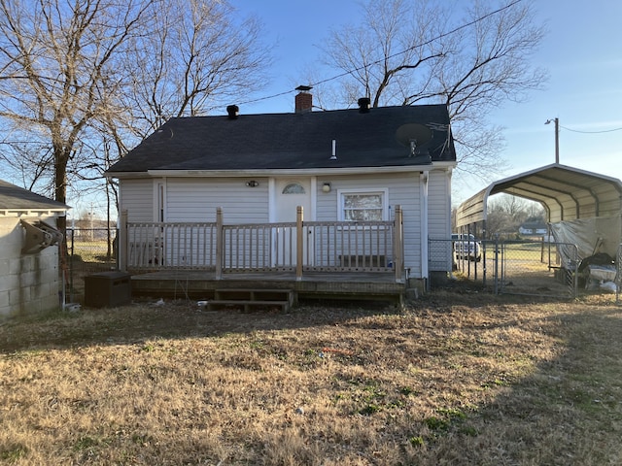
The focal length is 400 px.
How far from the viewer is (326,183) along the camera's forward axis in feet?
29.2

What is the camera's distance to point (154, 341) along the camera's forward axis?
505cm

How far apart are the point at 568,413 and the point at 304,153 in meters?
7.73

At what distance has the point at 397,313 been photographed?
6719 mm

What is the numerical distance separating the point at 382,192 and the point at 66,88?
6715mm

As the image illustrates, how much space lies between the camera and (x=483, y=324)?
6.04m

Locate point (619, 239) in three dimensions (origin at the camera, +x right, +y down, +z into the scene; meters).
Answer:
(7.36, 0.15, 9.54)

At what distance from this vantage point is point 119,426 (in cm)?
287

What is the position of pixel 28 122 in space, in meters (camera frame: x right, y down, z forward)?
(-5.48, -2.14, 7.77)

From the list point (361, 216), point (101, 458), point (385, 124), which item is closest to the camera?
point (101, 458)

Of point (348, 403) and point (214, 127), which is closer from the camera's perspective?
point (348, 403)

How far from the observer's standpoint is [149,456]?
2.50 meters

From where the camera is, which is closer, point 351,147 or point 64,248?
point 64,248

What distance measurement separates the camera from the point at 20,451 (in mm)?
2514

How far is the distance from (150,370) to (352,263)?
508 centimetres

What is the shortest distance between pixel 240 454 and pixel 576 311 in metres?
6.80

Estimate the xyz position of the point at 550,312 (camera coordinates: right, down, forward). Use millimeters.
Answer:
(4129, 1365, 6895)

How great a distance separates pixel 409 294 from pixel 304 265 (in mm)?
2367

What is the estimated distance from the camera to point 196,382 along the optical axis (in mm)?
3680

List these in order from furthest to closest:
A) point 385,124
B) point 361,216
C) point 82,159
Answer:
1. point 82,159
2. point 385,124
3. point 361,216

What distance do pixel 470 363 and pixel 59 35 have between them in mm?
9646

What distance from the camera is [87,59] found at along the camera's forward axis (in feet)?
27.5

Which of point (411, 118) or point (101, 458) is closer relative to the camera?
point (101, 458)
